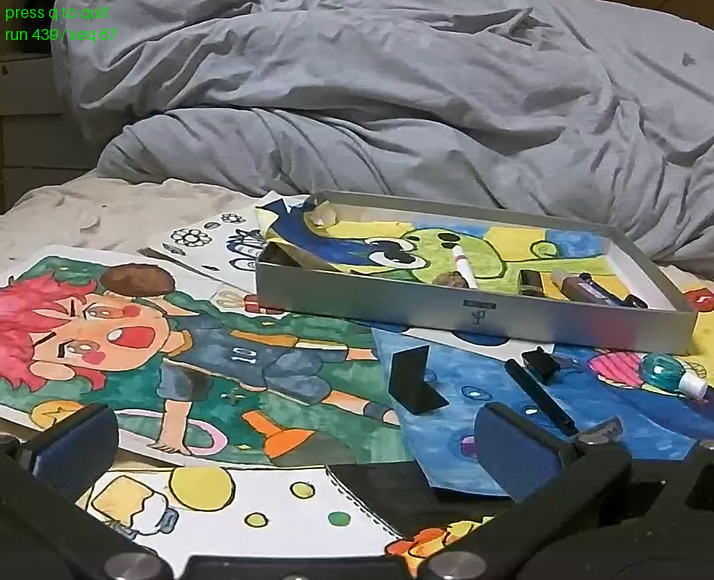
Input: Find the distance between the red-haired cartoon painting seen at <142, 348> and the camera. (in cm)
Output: Looks like 33.6 cm.
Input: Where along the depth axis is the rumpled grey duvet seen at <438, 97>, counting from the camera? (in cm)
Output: Maybe 65.4 cm.
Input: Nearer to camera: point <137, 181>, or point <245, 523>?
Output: Point <245, 523> is nearer.
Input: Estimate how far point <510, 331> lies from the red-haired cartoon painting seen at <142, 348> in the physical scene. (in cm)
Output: The distance is about 25.8 cm.
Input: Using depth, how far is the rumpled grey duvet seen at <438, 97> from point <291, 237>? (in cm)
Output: Straight line: 30.4 cm.
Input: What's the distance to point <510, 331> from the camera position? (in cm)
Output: Depth: 39.8 cm.
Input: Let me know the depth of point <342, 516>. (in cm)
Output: 22.5 cm or so.
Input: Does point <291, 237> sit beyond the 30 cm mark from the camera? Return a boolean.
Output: true
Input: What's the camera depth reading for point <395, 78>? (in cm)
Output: 67.0 cm or so.
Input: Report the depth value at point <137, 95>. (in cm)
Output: Maybe 75.8 cm.
